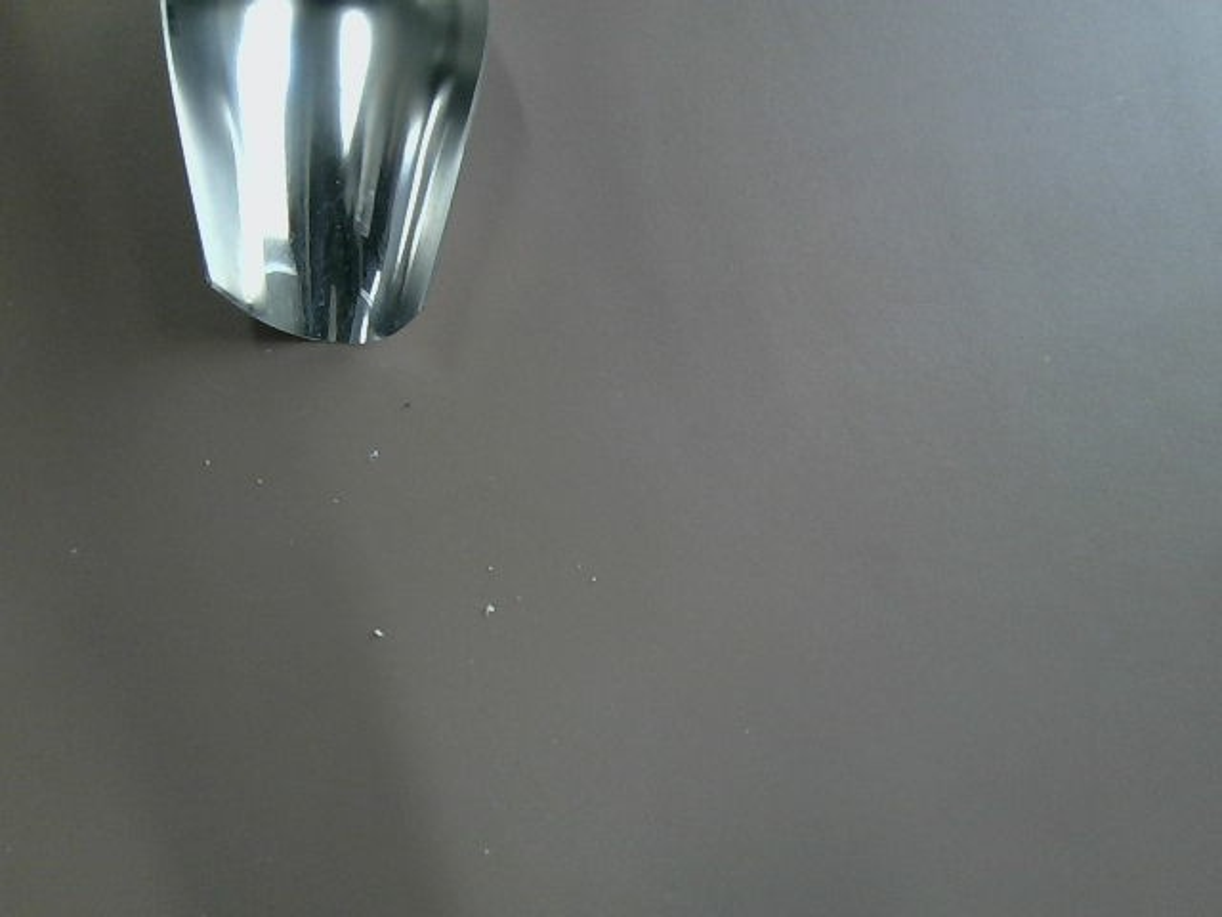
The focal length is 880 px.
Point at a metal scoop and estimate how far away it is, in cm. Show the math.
Pixel: (325, 109)
Endpoints: (188, 171), (457, 171)
Apparent span = 457 - 188 = 269 px
Real span ~ 8.1 cm
Depth = focal length * real span / apparent span = 880 * 8.1 / 269 = 26.5 cm
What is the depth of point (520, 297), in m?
0.309
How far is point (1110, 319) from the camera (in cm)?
32.4
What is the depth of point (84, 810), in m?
0.304
